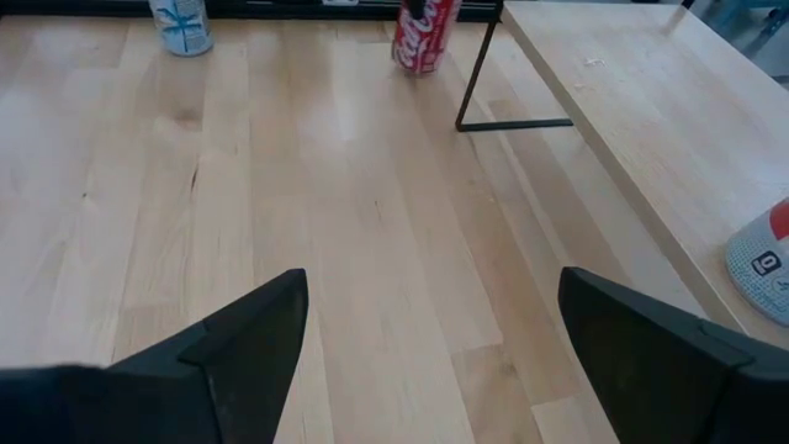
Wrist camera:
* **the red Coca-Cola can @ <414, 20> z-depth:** 45.4 centimeters
